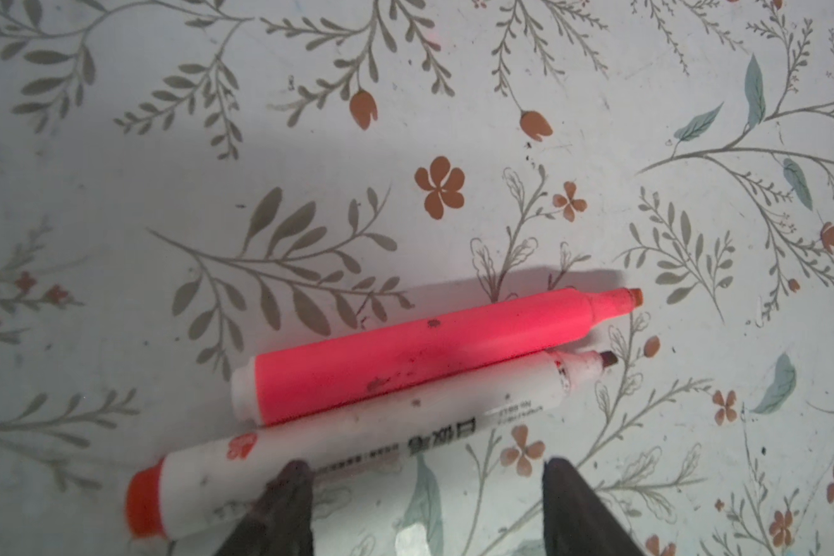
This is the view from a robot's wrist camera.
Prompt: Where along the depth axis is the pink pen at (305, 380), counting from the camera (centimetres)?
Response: 10.2

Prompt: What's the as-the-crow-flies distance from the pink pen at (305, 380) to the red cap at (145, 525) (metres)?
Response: 0.042

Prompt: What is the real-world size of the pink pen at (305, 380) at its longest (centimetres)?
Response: 12.0

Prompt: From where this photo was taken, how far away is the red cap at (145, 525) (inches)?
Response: 3.6

